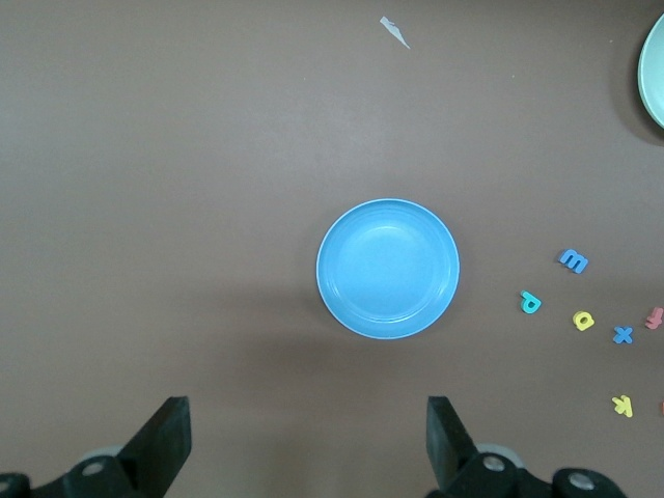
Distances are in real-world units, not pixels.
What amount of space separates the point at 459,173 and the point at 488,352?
0.267 m

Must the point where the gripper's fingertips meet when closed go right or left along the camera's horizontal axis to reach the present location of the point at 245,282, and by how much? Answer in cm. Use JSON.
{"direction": "left", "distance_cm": 11.9}

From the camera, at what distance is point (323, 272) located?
55.9 centimetres

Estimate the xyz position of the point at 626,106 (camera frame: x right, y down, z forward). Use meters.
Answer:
(0.407, -0.206, 0.558)

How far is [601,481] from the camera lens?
0.094 metres

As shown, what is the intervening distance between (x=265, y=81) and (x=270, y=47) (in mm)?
46

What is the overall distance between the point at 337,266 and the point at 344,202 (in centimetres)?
9.0

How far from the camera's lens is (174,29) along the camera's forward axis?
539mm

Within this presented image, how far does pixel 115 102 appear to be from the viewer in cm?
54.9

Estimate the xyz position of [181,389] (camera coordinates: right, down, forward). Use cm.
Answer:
(-23.0, 20.3, 59.8)

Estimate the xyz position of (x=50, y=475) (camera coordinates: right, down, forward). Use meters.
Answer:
(-0.436, 0.340, 0.612)

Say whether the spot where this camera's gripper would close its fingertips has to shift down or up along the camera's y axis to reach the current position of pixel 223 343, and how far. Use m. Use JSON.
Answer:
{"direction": "down", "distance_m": 0.071}

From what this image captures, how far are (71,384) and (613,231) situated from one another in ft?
2.728

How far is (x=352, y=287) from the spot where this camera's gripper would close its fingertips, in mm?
411

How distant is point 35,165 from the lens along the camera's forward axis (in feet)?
1.832

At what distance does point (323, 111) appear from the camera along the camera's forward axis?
0.554 meters

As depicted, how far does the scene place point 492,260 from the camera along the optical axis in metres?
0.582

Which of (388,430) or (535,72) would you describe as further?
(388,430)

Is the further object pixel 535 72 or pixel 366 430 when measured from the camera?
pixel 366 430

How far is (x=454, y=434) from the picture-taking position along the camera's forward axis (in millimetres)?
121

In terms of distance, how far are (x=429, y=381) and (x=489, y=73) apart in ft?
1.474

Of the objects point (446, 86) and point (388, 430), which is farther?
point (388, 430)

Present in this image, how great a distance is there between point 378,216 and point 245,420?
0.365 metres

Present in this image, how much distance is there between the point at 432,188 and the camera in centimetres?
56.9

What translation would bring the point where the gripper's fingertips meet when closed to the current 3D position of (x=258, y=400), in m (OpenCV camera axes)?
(-0.104, 0.159, 0.438)
